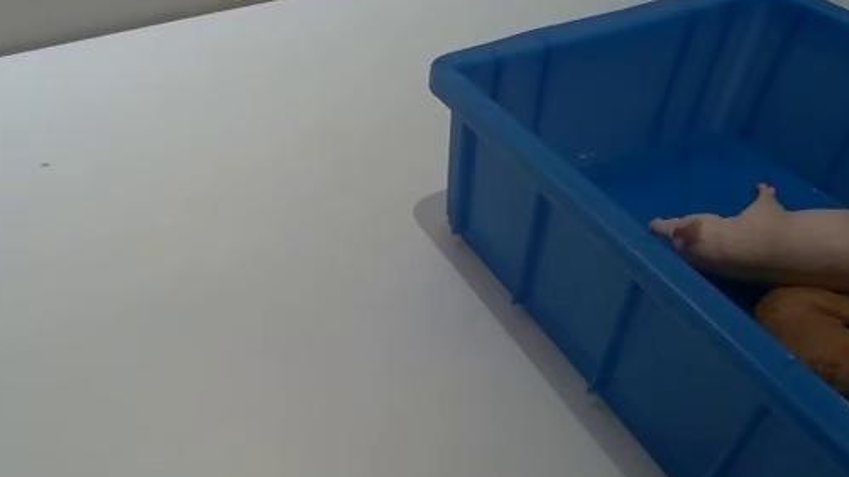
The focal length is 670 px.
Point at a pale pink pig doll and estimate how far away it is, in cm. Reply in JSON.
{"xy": [836, 249], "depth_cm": 21.6}
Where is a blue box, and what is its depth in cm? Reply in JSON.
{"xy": [602, 124], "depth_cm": 28.5}
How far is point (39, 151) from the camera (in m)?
0.320
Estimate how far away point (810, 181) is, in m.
0.293
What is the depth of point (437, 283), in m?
0.265
